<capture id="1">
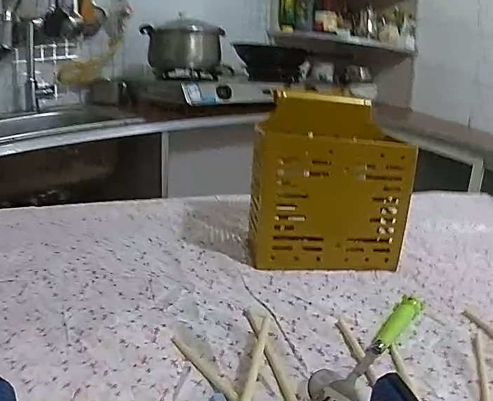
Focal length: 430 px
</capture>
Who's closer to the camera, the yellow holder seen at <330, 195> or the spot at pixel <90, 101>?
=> The yellow holder seen at <330, 195>.
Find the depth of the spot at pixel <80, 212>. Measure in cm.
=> 51.2 centimetres.
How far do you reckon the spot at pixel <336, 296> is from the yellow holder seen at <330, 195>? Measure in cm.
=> 9.2 centimetres.
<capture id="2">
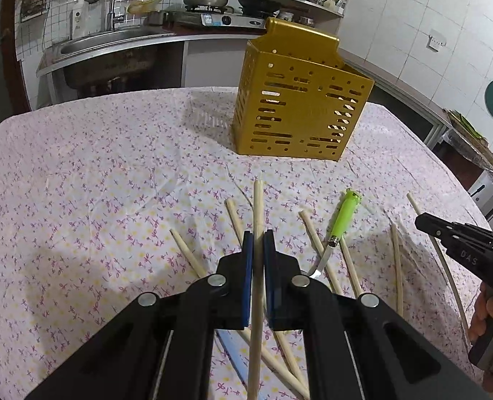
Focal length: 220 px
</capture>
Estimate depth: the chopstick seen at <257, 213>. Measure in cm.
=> 13.6 centimetres.
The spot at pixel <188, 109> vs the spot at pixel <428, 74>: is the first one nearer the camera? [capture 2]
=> Yes.
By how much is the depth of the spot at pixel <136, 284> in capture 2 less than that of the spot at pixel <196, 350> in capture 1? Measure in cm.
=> 13.8 centimetres.
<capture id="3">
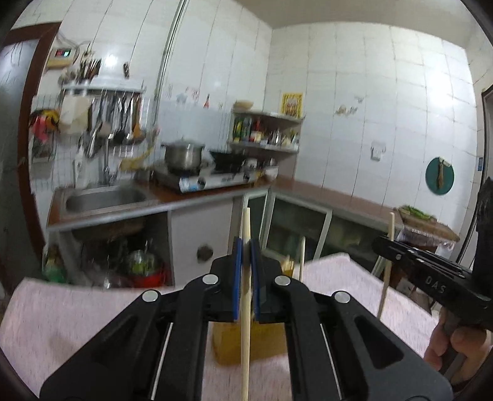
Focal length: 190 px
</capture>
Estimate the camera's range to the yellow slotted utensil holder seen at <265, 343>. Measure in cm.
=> 22.8 centimetres.
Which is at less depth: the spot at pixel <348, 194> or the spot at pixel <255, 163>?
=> The spot at pixel <348, 194>.
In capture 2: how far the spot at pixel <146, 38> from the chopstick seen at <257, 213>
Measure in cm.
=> 87.1 centimetres.
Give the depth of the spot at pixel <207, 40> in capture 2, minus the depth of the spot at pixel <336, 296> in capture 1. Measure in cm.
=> 44.8 centimetres.
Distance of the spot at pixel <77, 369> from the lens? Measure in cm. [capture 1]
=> 25.1 centimetres.
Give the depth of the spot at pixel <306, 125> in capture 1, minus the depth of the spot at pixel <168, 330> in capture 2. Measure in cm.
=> 38.7 centimetres.
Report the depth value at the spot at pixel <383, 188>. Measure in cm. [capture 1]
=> 40.1 centimetres.
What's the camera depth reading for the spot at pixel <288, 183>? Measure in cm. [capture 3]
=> 178.3 centimetres.
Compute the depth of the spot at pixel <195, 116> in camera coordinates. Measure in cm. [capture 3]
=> 149.2 centimetres.
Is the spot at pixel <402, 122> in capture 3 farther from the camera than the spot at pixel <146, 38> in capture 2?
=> Yes.
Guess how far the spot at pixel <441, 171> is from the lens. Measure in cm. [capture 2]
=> 36.4 centimetres.
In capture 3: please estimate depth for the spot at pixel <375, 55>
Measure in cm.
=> 118.1 centimetres.
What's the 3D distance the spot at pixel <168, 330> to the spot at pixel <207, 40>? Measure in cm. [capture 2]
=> 108.5 centimetres.
